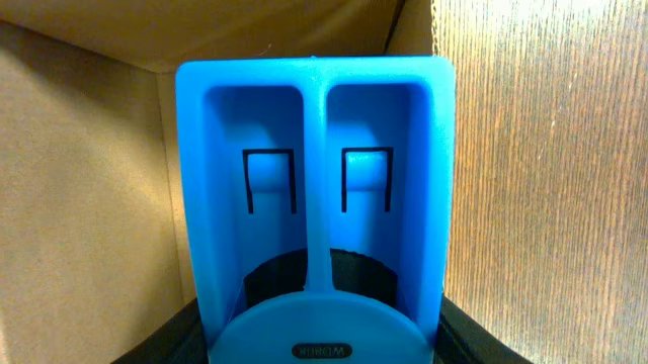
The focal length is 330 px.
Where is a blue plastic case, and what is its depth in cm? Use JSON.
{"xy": [316, 134], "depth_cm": 5.9}
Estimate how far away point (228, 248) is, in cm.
7.1
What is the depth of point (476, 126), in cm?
17.8
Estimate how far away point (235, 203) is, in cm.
7.4
